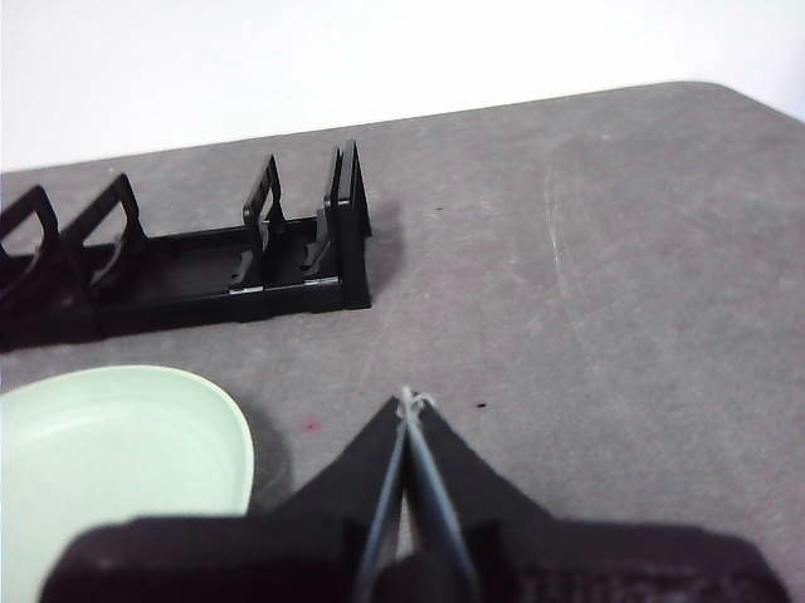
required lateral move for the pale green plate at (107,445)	left
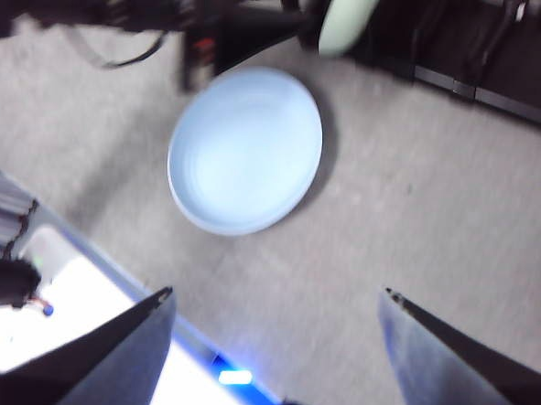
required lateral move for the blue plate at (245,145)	left
